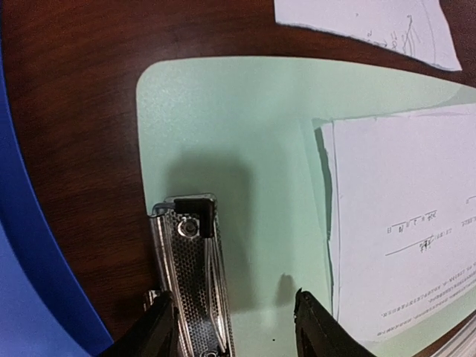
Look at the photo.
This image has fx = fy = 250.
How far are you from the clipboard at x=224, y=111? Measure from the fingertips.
about 0.081 meters

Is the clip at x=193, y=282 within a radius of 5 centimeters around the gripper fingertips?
yes

